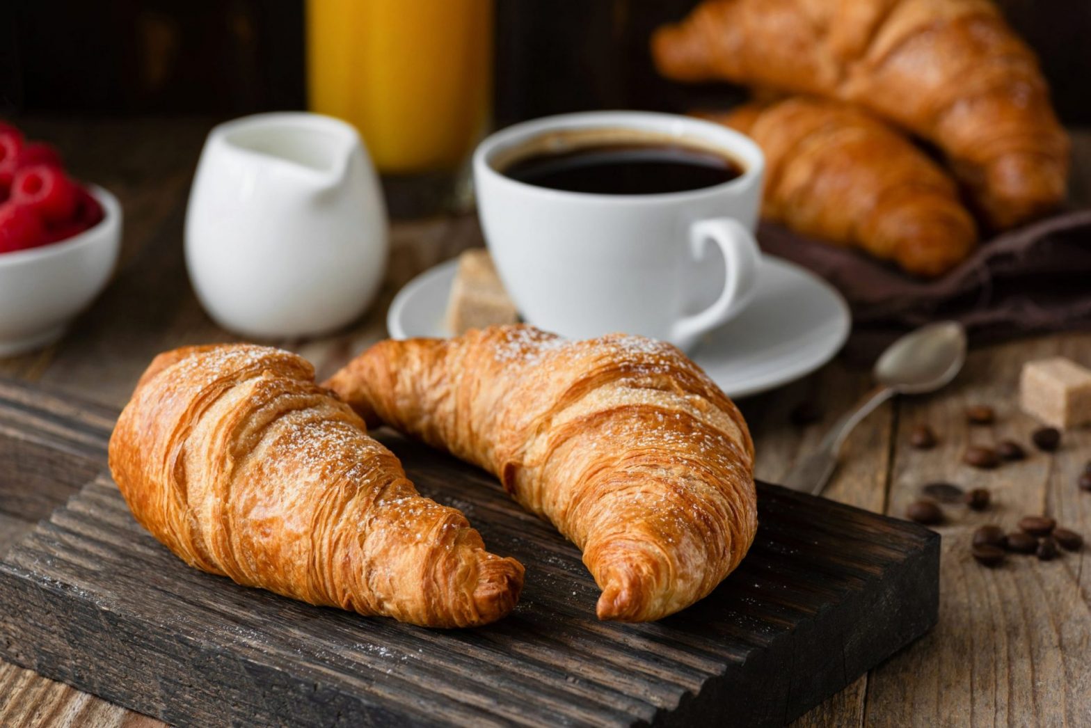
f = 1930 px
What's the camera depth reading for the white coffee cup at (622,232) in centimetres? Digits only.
61
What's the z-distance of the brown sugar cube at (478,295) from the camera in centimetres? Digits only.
64
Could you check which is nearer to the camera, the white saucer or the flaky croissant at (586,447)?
flaky croissant
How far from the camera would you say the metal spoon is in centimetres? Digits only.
63
